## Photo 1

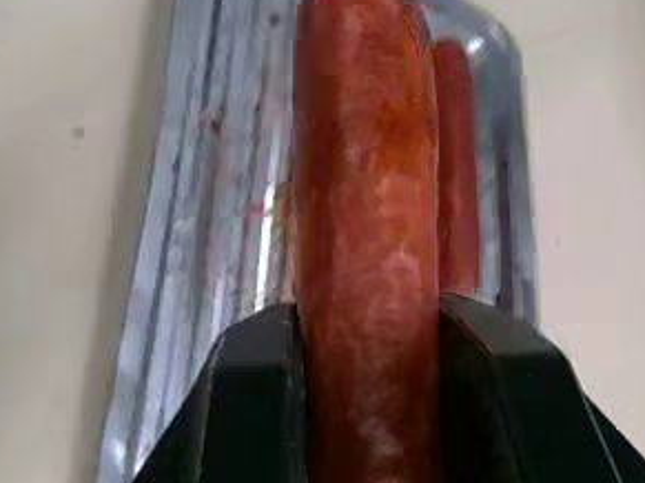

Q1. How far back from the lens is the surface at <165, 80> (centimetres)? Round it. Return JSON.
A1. {"estimate_cm": 22}

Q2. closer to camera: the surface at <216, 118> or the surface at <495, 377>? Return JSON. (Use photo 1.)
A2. {"estimate": "surface at <495, 377>"}

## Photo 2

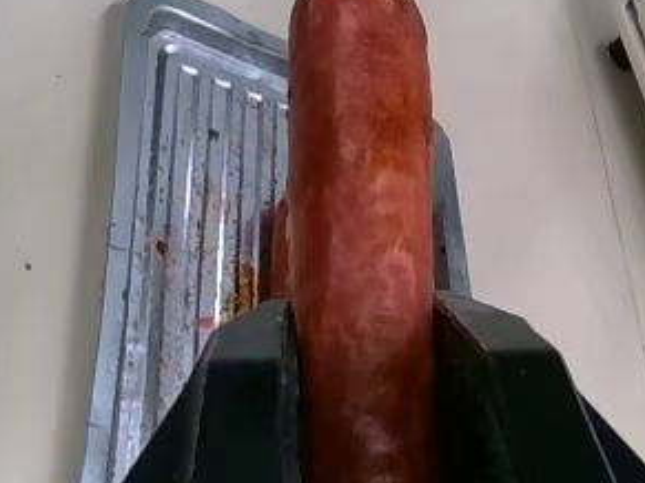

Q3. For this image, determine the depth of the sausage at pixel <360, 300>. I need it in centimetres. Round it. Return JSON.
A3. {"estimate_cm": 9}

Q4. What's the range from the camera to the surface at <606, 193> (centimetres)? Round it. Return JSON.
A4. {"estimate_cm": 39}

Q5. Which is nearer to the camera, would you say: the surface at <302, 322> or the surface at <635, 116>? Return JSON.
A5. {"estimate": "surface at <302, 322>"}

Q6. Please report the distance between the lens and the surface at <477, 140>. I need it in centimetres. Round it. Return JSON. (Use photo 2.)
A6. {"estimate_cm": 36}

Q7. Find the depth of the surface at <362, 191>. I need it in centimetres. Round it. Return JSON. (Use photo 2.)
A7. {"estimate_cm": 9}

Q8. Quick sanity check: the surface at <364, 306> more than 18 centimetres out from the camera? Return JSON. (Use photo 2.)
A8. {"estimate": false}

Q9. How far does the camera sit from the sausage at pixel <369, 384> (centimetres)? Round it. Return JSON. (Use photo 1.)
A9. {"estimate_cm": 8}

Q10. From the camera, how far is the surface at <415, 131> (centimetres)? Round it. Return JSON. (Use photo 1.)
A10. {"estimate_cm": 10}

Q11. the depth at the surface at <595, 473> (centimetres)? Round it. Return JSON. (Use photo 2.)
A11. {"estimate_cm": 7}

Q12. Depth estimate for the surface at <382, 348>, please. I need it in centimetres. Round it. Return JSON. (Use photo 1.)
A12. {"estimate_cm": 8}

